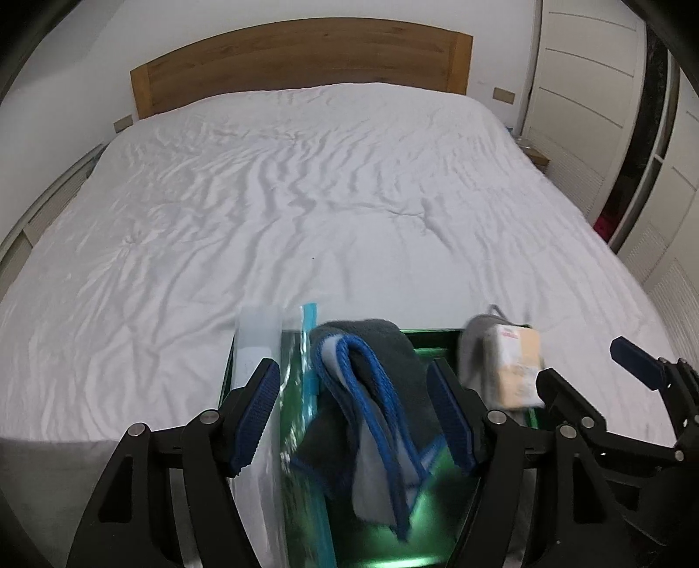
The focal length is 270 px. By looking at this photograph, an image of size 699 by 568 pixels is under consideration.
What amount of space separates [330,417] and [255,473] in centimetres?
6.8

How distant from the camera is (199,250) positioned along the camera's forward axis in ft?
1.049

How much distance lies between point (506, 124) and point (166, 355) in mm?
1839

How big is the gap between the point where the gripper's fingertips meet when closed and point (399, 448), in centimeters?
6.1

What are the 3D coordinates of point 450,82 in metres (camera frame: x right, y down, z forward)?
(0.493, -1.044, 0.931)

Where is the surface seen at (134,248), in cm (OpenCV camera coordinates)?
(-35.5, -7.8, 33.2)

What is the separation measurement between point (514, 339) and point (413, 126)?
66.0cm

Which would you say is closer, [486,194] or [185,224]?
[185,224]

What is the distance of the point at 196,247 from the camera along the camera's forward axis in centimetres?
32.4

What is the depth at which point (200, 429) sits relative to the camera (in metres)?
0.065

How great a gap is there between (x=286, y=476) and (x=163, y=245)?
0.360 meters

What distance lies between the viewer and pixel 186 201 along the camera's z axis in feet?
1.356

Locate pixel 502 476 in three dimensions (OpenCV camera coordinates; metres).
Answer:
(0.038, 0.046, 0.048)

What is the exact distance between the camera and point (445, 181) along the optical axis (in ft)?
1.470

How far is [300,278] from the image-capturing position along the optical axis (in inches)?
11.36

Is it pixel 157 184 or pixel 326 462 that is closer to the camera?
pixel 326 462

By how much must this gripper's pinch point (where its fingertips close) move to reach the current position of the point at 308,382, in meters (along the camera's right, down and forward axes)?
(-0.031, 0.032, 0.069)

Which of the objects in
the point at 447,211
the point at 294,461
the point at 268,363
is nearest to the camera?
the point at 268,363

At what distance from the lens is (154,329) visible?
0.239 m

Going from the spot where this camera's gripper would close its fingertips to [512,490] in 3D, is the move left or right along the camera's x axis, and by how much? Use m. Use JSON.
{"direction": "right", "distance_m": 0.039}

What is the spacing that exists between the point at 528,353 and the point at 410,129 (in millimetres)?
654

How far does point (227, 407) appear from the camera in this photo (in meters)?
0.078

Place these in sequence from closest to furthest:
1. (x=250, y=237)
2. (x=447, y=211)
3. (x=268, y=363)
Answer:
(x=268, y=363), (x=250, y=237), (x=447, y=211)

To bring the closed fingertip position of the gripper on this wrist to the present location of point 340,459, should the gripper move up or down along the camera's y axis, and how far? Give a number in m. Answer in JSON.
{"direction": "down", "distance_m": 0.076}

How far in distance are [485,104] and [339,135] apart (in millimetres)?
1140

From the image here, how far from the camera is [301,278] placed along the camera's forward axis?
29.0cm
